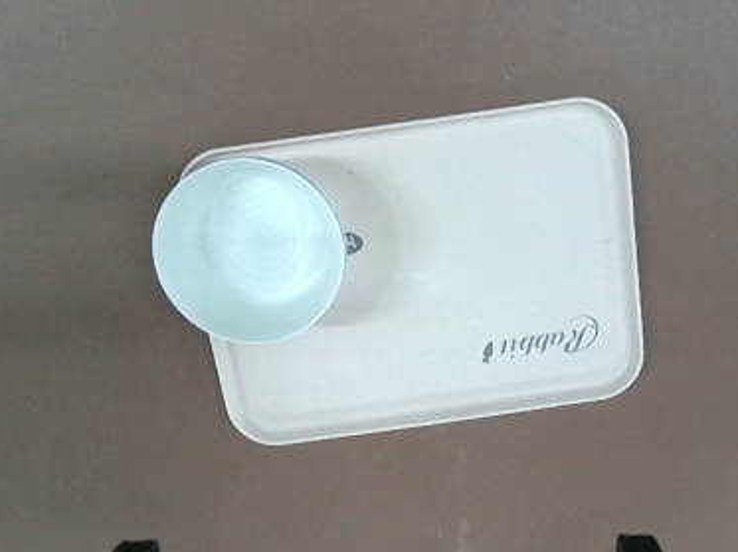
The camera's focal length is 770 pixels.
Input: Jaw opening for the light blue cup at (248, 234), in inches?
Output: approx. 4.7 in
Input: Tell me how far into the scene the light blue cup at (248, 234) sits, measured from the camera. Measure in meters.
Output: approx. 0.516 m
